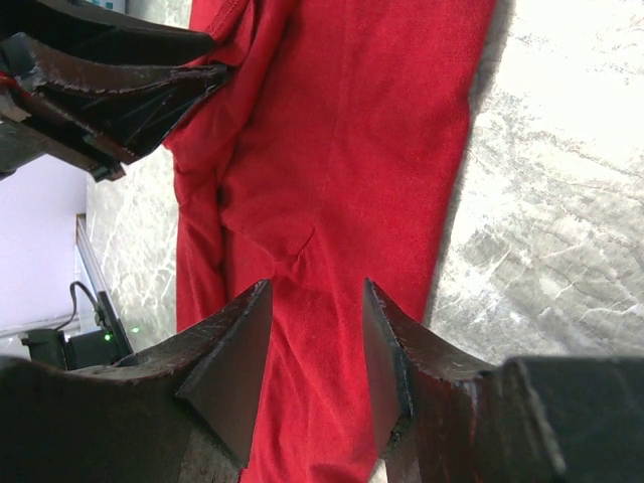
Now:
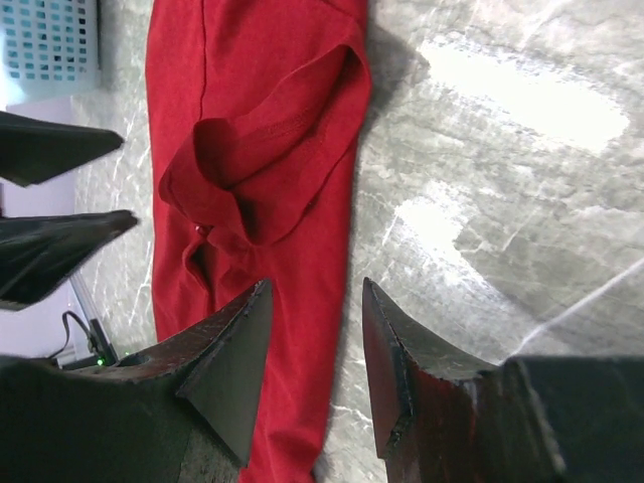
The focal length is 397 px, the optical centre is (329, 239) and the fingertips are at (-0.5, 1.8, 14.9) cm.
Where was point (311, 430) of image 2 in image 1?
[360, 465]
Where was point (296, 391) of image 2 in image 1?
[350, 427]
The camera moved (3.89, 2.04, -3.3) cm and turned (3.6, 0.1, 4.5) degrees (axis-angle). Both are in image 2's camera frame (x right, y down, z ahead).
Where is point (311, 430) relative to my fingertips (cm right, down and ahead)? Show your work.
Match in image 1: (360, 465)
Lens distortion: small
Corrected for the turn = (360, 465) rotated by (-3.6, -0.1, -4.5) degrees = (380, 496)
Disparity in x = 380 - 311 = 69 px
Pixels from centre = 380 - 329 = 51 px
Depth = (focal length × move right - pixels from centre × move ahead) / disparity = (397 × 3.89 - 51 × (-3.3)) / 69 = (1544.33 - (-168.3)) / 69 = 1712.63 / 69 = 24.8 cm
Right of the camera = (x - centre x) × depth / focal length = (311 - 329) × 24.8 / 397 = -1.1 cm
Down from the camera = (y - centre y) × depth / focal length = (430 - 239) × 24.8 / 397 = 11.9 cm
Offset = (right, down, depth) - fingertips = (-1.1, 11.9, 24.8) - (-0.5, 1.8, 14.9) = (-0.6, 10.1, 9.9) cm
Would closing now pinch that exact spot? no
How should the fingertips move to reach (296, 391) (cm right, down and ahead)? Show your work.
Match in image 1: (350, 427)
Lens distortion: small
Corrected for the turn = (350, 427) rotated by (-3.6, -0.1, -4.5) degrees = (366, 456)
Disparity in x = 366 - 296 = 70 px
Pixels from centre = 366 - 329 = 37 px
Depth = (focal length × move right - pixels from centre × move ahead) / disparity = (397 × 3.89 - 37 × (-3.3)) / 70 = (1544.33 - (-122.1)) / 70 = 1666.43 / 70 = 23.8 cm
Right of the camera = (x - centre x) × depth / focal length = (296 - 329) × 23.8 / 397 = -2.0 cm
Down from the camera = (y - centre y) × depth / focal length = (391 - 239) × 23.8 / 397 = 9.1 cm
Offset = (right, down, depth) - fingertips = (-2.0, 9.1, 23.8) - (-0.5, 1.8, 14.9) = (-1.5, 7.3, 8.9) cm
Would closing now pinch that exact spot? no
